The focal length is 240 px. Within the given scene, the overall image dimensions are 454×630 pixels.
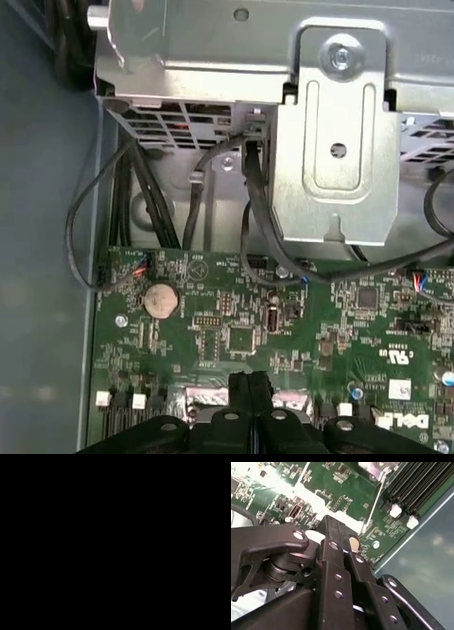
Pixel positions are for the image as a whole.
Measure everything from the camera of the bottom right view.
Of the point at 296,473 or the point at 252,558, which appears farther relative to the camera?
the point at 296,473

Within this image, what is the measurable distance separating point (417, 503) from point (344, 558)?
12.0 cm

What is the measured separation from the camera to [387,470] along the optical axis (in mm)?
201

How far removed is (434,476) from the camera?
0.212 meters

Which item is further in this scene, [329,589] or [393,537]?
[393,537]

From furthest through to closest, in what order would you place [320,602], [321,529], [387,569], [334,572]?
[387,569]
[321,529]
[334,572]
[320,602]

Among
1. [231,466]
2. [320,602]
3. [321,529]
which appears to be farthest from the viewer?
[231,466]

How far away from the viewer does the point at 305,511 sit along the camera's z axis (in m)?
0.218

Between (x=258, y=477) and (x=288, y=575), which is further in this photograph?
(x=258, y=477)

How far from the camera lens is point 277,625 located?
2.60 inches

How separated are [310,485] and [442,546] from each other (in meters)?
0.120

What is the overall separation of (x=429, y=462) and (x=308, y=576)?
152 mm

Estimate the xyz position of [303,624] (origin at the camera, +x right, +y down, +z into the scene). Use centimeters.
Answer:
(-1.2, 2.4, 7.3)

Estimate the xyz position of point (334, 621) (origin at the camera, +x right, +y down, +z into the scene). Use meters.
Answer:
(-0.002, 0.022, 0.070)

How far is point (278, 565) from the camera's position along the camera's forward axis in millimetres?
107

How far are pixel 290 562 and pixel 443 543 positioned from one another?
139mm

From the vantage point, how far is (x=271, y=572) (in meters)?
0.106

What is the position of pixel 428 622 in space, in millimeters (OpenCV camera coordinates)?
(37, 33, 107)

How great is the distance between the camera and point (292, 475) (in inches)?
7.84

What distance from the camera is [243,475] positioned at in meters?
0.193

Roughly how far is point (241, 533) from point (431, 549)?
163 mm

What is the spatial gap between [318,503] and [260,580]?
125mm

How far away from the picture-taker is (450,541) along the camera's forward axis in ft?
0.638
